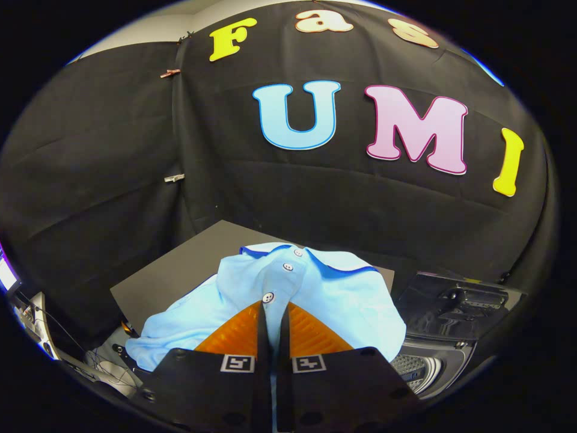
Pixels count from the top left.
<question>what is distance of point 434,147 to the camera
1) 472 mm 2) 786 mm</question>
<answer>1) 472 mm</answer>
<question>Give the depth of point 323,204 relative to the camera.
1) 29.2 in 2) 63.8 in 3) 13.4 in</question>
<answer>1) 29.2 in</answer>
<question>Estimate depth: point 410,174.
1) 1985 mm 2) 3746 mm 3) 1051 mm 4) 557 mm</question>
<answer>4) 557 mm</answer>
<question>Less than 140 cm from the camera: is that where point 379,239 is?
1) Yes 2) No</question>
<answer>1) Yes</answer>
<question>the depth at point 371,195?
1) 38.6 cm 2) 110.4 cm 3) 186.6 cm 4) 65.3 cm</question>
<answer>4) 65.3 cm</answer>
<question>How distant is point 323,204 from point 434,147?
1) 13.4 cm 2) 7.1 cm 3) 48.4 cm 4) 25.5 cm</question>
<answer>3) 48.4 cm</answer>
